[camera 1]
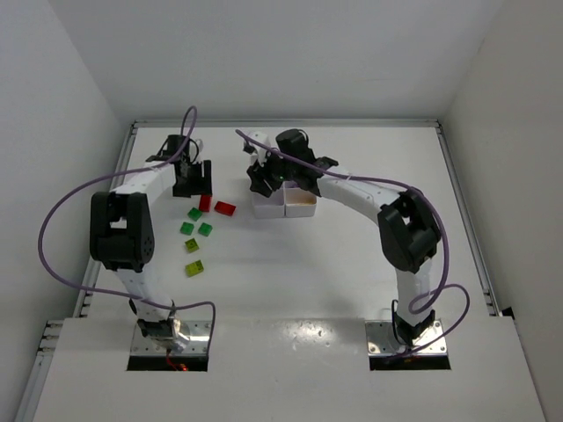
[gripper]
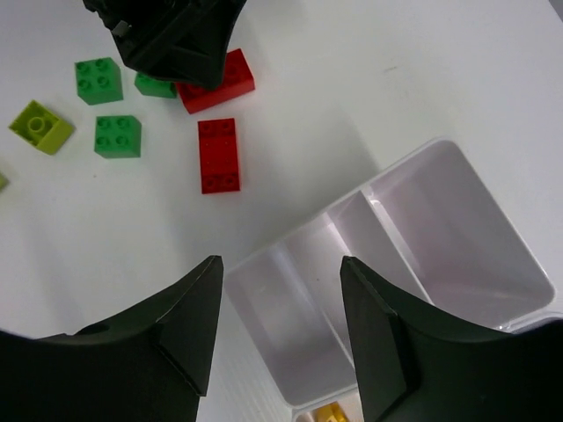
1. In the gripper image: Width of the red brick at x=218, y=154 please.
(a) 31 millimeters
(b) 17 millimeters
(a) 31 millimeters
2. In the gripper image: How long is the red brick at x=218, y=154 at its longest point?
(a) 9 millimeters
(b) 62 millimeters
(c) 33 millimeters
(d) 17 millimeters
(b) 62 millimeters
